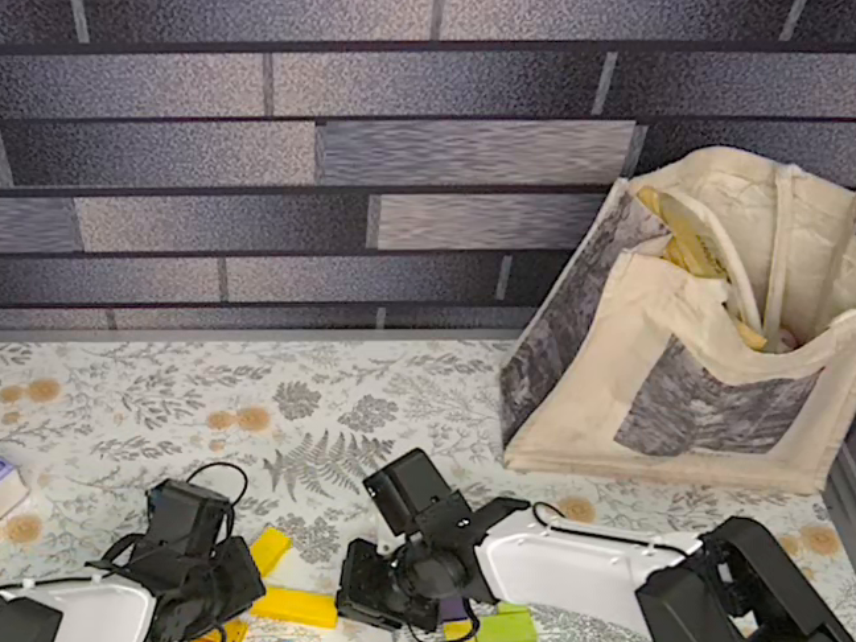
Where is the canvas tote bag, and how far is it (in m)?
(700, 316), 0.889 m
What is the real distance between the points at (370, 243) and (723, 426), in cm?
46.1
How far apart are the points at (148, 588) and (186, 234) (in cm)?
56.7
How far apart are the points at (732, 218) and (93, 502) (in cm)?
78.4
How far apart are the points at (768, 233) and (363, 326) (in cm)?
48.9
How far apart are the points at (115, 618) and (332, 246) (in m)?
0.638
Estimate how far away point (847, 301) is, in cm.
94.7
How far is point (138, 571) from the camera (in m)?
0.801
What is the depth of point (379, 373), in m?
1.202
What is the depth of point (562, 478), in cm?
109.2
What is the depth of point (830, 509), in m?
1.082
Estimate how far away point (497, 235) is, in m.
1.168
